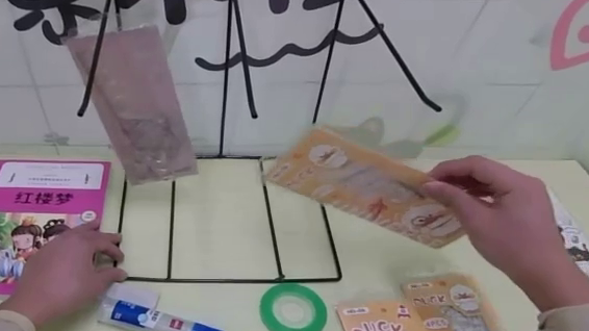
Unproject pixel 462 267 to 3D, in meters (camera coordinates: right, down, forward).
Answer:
(0.184, 0.128, 0.598)

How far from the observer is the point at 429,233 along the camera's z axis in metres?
0.511

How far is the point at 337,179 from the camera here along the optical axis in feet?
1.469

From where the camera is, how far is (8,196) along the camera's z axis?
53.9 cm

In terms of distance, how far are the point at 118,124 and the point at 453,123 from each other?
1.425 ft

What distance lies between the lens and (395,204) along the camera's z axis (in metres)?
0.480

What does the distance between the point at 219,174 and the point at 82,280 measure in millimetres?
258

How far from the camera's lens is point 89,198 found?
0.561 m

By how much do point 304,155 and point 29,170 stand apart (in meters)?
0.379

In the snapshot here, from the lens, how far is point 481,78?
63.1 cm

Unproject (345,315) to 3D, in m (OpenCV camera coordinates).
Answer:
(0.051, 0.173, 0.525)

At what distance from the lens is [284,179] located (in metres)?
0.445

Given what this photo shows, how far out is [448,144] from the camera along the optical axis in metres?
0.714

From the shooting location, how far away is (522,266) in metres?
0.408

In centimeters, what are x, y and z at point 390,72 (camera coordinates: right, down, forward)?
(10.7, -12.1, 60.7)

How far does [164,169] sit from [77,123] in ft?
0.507
